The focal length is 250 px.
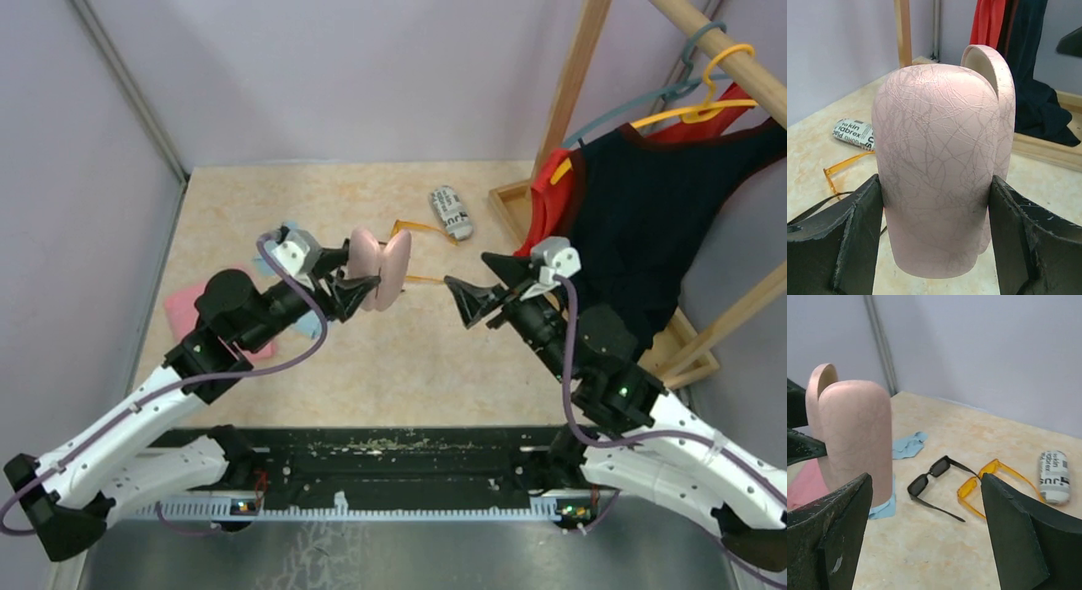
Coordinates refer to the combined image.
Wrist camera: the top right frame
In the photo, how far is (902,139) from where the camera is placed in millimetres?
111

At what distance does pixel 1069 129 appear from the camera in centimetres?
64.3

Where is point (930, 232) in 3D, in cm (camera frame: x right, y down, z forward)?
(-0.2, 4.4, 13.1)

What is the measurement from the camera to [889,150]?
116 mm

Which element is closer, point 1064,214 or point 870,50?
point 1064,214

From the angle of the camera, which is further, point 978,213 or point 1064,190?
point 1064,190

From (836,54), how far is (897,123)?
66.1 centimetres

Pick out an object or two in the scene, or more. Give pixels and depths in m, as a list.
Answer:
- case (942,142): 0.109 m

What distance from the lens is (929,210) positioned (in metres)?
0.125

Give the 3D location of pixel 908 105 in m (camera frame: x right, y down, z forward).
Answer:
(-0.011, -0.017, 0.105)

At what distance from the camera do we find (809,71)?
0.640 metres

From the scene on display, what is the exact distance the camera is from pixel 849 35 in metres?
0.679

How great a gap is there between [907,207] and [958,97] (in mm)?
60

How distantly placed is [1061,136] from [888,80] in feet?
2.014

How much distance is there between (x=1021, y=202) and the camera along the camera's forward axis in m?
0.100

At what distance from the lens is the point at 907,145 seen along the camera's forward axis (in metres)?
0.111

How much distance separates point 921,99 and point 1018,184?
19.72 inches

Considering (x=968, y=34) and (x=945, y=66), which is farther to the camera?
(x=968, y=34)
